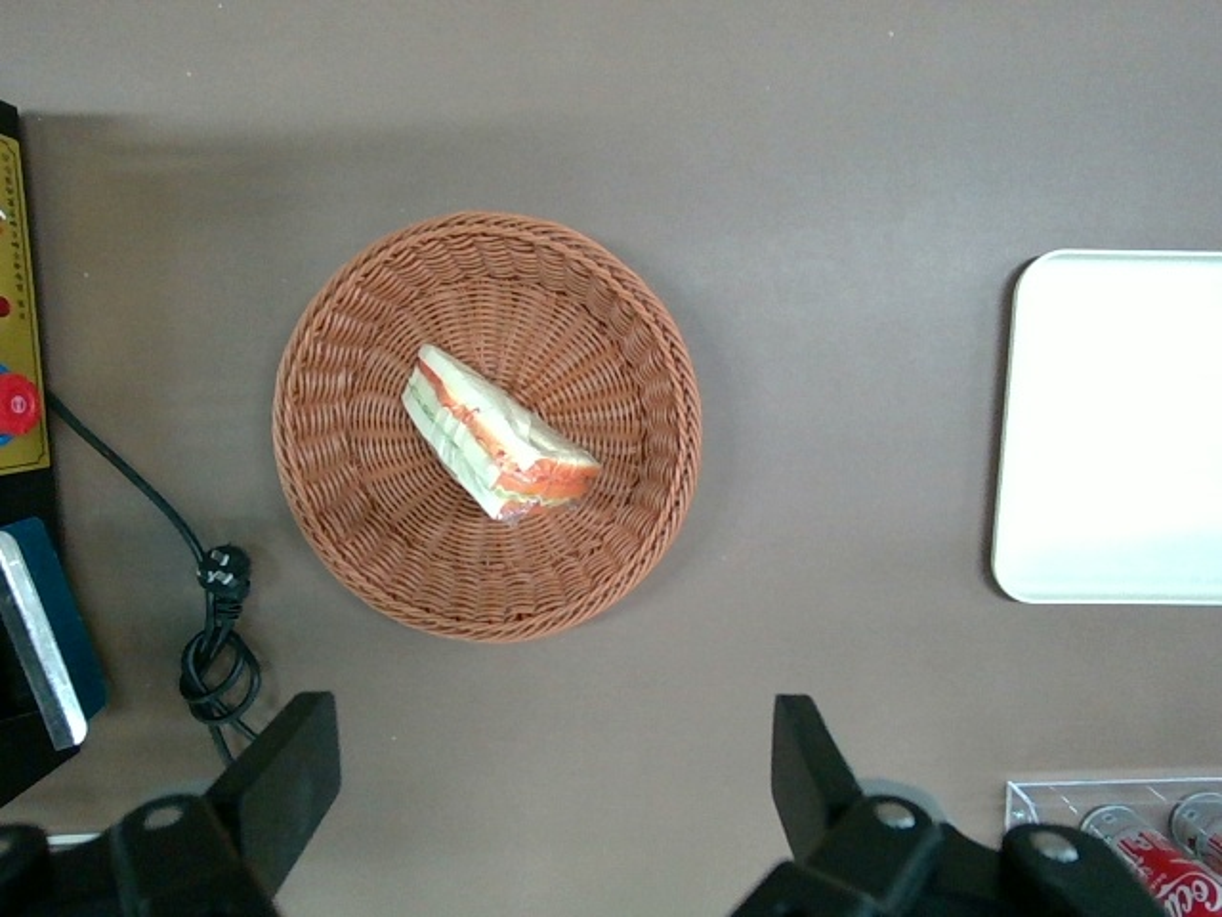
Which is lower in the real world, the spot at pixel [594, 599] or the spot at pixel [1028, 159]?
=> The spot at pixel [1028, 159].
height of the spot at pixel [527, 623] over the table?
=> Approximately 6 cm.
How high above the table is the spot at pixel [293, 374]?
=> Approximately 6 cm.
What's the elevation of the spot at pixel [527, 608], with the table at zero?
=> Approximately 4 cm.
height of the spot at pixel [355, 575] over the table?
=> Approximately 6 cm.
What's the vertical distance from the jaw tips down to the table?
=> Approximately 40 cm.
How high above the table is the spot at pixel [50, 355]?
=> Approximately 0 cm.
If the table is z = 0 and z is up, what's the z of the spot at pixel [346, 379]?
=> Approximately 2 cm.
